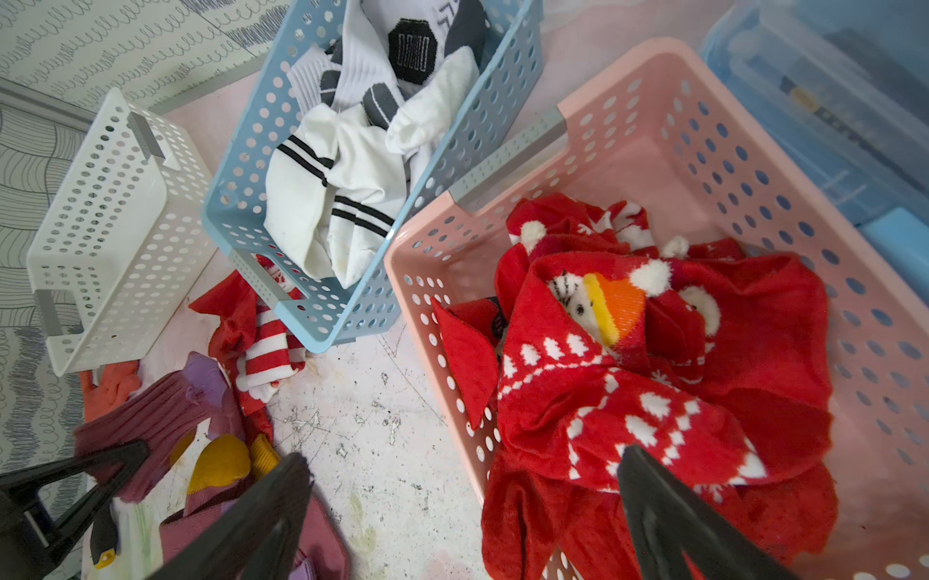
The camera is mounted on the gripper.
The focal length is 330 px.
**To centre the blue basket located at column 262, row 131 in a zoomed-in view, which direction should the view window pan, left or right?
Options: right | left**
left

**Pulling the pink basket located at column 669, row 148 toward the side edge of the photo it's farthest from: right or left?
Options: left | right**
left

